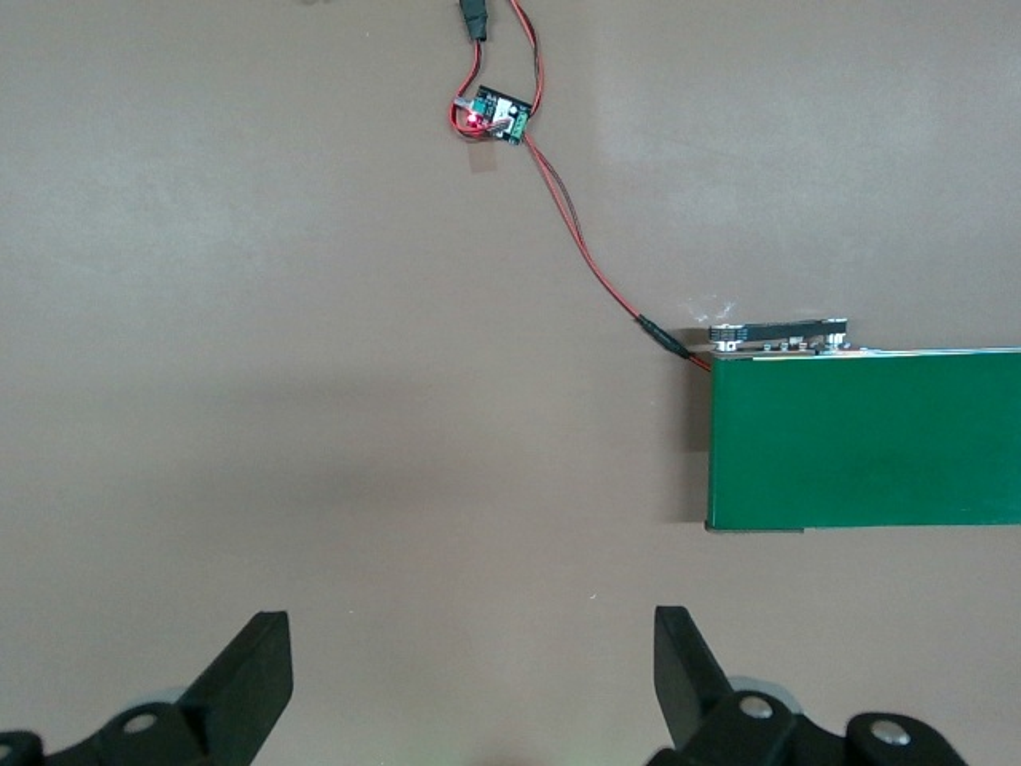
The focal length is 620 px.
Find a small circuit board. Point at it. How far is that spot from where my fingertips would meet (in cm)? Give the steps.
Where the fingertips would meet: at (476, 624), depth ~ 16.4 cm
Small circuit board: at (490, 104), depth ~ 52.4 cm
Ahead = object depth - fingertip depth = 52.4 - 16.4 = 36.0 cm
Right of the fingertips ~ -1.1 cm
Down from the fingertips ~ -30.5 cm
Total distance = sqrt(ahead**2 + right**2 + down**2) = sqrt(36.0**2 + (-1.1)**2 + (-30.5)**2) = 47.2 cm
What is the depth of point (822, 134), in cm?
52.8
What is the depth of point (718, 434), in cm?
51.9
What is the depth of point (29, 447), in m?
0.62
